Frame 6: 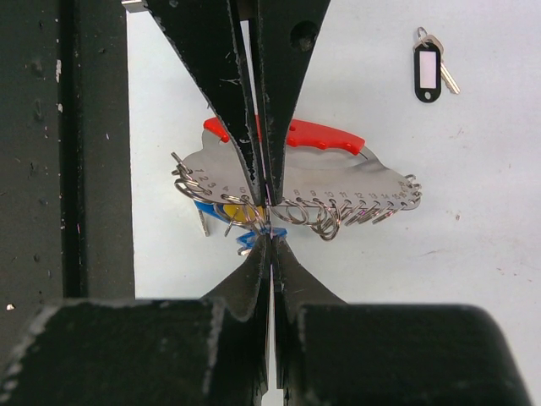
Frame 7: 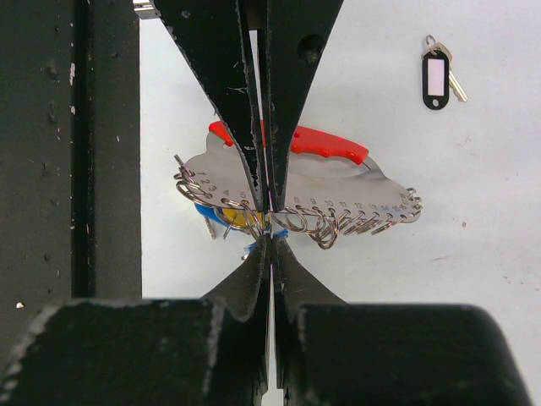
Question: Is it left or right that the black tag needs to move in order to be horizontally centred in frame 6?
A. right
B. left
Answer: B

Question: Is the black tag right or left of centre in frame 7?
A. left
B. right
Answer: B

